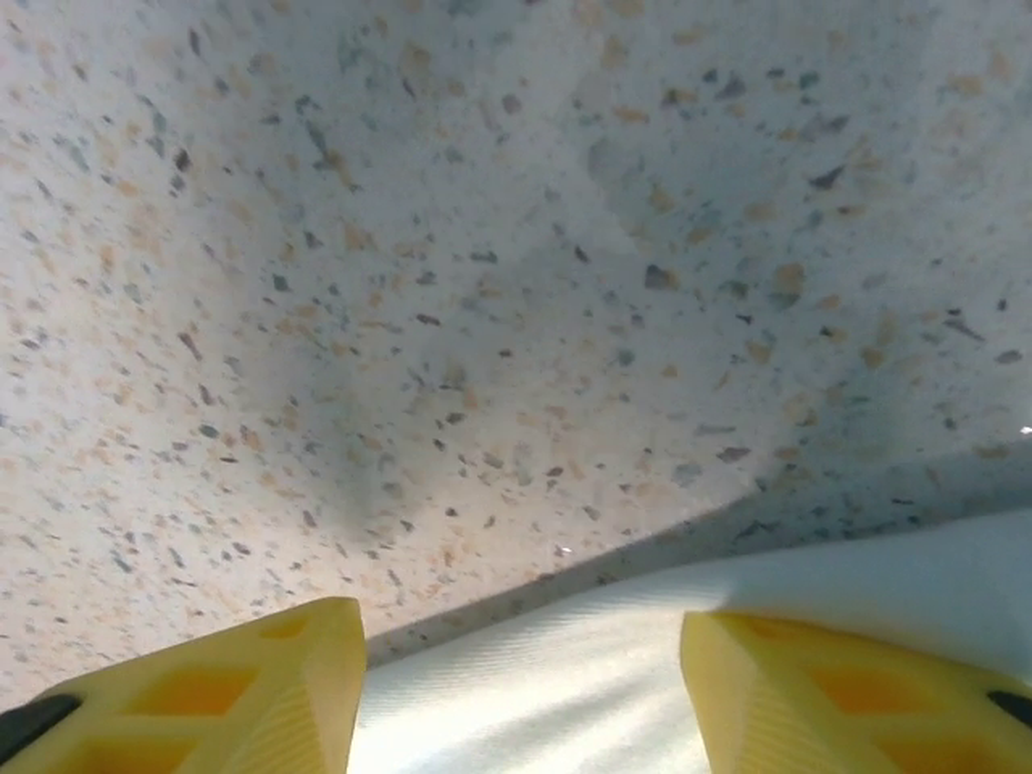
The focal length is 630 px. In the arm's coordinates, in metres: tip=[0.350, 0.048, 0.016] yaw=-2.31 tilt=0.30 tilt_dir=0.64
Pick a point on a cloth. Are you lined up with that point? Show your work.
Cloth: pixel (571, 686)
Spot straight below the gripper: (537, 602)
Offset right in the picture ≈ 0.006 m
Offset up in the picture ≈ -0.014 m
Picture right, in the arm's axes = (cos(yaw), sin(yaw)) = (cos(-2.31), sin(-2.31)) = (-0.674, -0.739)
Picture up, in the arm's axes = (-sin(yaw), cos(yaw)) = (0.739, -0.674)
Move = offset right * picture right + offset up * picture up = 0.006 * (-0.674, -0.739) + (-0.014) * (0.739, -0.674) = (-0.014, 0.005) m
Target = tip + move = (0.350, 0.048) + (-0.014, 0.005) = (0.336, 0.053) m
Length of the move = sqrt((-0.014)^2 + 0.005^2) = 0.015 m
Lined up (within 0.02 m)? 0.015 < 0.02, so yes
